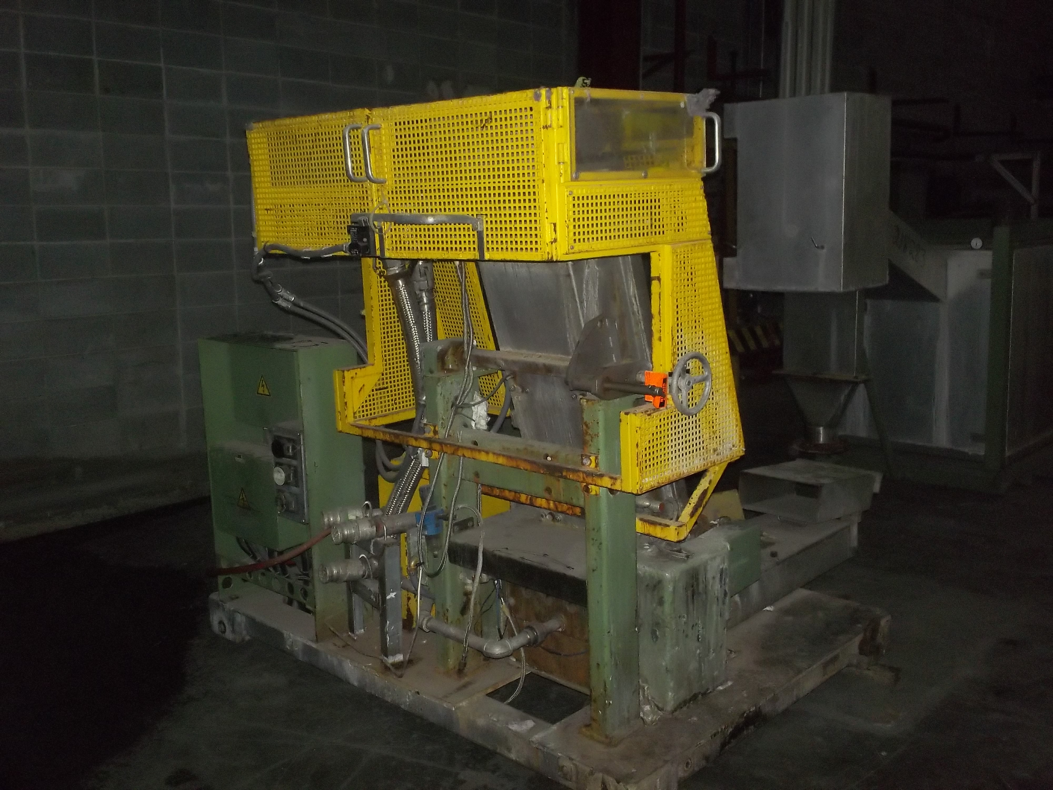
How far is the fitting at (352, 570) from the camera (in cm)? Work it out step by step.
Opposite edges: (320, 574), (378, 564)
Real size ~ 21.0 cm
Size in the image = sqrt((378 - 320)**2 + (574 - 564)**2) = 59 px
Focal length ~ 1160 px
Depth = focal length * real size / size in the image = 1160 * 21.0 / 59 = 412.9 cm
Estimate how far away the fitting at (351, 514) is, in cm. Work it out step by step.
Opposite edges: (323, 523), (380, 509)
Real size ~ 21.2 cm
Size in the image = sqrt((380 - 323)**2 + (523 - 509)**2) = 59 px
Depth = focal length * real size / size in the image = 1160 * 21.2 / 59 = 416.8 cm
